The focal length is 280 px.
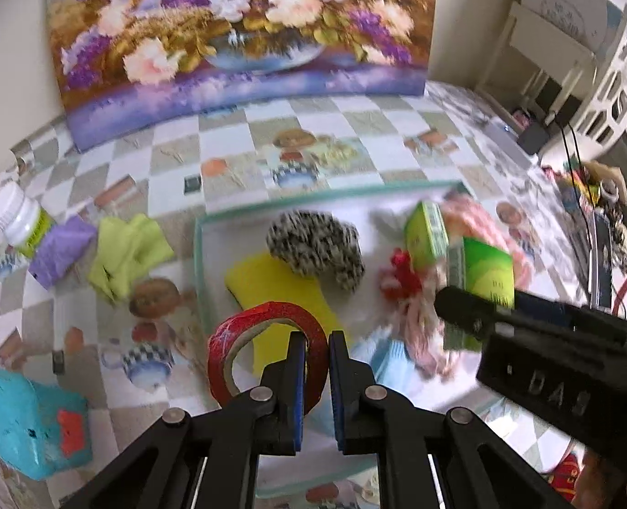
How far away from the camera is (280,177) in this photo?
0.978 feet

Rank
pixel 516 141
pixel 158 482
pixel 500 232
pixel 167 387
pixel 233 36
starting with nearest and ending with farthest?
1. pixel 158 482
2. pixel 167 387
3. pixel 500 232
4. pixel 233 36
5. pixel 516 141

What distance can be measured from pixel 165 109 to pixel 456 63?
0.61 metres

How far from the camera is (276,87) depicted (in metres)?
0.36

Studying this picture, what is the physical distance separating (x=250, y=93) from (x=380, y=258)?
30.0 centimetres

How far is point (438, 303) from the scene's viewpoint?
134mm

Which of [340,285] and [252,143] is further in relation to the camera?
[252,143]

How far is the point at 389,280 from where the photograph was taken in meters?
0.23

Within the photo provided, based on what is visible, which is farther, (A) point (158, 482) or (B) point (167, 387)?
(B) point (167, 387)

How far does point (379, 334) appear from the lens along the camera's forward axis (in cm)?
21.1

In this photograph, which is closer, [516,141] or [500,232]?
[500,232]

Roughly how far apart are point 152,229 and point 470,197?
0.33 metres

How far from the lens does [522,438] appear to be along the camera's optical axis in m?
0.18

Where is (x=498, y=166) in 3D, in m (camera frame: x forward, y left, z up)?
(0.371, -0.302, 0.149)

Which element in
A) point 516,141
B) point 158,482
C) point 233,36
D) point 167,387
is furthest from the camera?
point 516,141

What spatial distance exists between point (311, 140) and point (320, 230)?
18.4cm

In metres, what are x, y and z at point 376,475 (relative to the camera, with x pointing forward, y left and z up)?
(0.172, -0.052, -0.180)

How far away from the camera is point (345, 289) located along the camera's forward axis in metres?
0.23

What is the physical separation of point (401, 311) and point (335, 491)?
0.537 ft

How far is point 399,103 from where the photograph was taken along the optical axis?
0.41 metres

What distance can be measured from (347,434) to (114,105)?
0.45 m

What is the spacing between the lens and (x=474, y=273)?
5.17 inches

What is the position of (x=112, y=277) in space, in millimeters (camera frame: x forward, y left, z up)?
(195, 172, -18)
